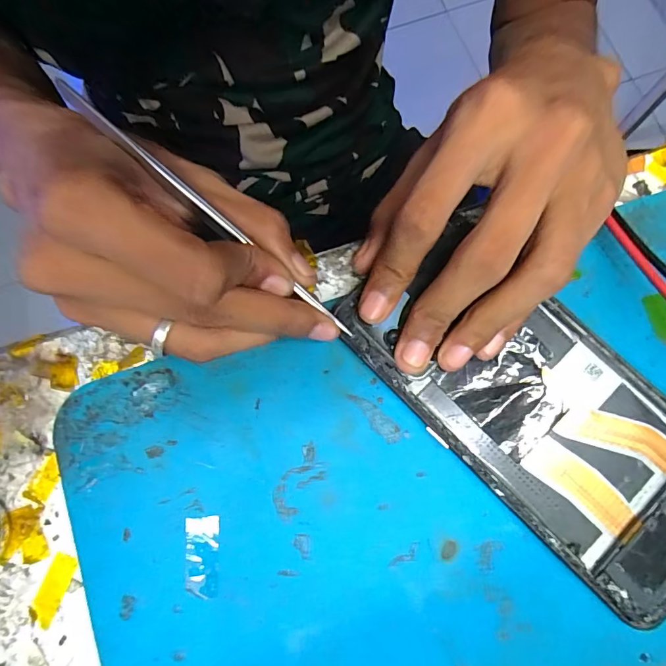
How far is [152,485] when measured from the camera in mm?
162

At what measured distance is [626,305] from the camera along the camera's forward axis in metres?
0.173

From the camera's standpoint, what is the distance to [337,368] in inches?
6.71

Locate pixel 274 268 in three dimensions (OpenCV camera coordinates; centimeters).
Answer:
(-2.0, -2.2, 14.7)

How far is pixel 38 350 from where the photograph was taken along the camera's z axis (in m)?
0.175

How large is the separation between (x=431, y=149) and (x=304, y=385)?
0.109 metres

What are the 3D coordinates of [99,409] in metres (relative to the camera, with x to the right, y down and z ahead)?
(-0.093, 0.030, 0.167)

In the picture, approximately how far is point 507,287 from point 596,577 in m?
0.107

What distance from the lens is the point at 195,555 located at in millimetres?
158

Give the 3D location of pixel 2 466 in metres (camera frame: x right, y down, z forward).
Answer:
(-0.130, 0.053, 0.166)

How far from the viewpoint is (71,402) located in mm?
168

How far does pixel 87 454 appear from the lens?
164 millimetres

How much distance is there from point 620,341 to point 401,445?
98 mm

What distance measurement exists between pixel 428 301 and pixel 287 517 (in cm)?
9.6

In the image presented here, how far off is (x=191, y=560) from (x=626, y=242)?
206 millimetres

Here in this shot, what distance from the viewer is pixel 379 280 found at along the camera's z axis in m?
0.157

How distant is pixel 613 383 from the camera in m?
0.164

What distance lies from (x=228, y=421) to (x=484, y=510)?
0.103 meters
